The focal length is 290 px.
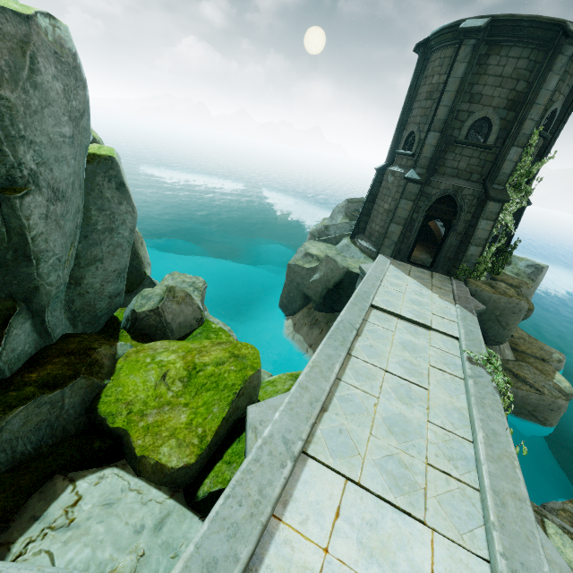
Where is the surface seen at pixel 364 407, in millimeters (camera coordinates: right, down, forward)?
(1604, 2484, 5867)

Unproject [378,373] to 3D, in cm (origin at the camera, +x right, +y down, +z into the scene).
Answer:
(219, 209, 685)

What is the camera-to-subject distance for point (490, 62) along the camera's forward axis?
11.3 metres

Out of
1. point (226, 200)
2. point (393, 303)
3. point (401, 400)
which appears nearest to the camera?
point (401, 400)

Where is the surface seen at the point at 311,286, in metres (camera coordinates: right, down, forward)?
(1.32, 0.02, 15.41)

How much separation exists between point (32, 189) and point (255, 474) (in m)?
5.24

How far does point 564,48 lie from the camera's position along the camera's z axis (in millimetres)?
10273

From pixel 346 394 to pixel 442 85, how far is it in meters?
14.0

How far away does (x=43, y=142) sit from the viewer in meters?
4.21

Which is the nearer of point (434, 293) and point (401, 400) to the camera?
point (401, 400)

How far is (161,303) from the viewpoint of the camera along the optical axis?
748cm

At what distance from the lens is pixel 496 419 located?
5.98 m

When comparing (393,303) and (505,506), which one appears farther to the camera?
(393,303)

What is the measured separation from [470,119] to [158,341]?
14.6 meters

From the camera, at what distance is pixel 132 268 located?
10.1 m

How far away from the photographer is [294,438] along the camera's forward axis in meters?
4.73

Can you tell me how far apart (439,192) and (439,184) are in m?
0.32

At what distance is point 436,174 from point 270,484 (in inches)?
557

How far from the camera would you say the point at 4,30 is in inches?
136

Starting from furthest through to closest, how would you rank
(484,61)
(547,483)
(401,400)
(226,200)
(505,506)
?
(226,200) > (547,483) > (484,61) > (401,400) > (505,506)

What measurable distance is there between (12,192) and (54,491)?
4.26 m

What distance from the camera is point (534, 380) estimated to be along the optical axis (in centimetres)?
1377
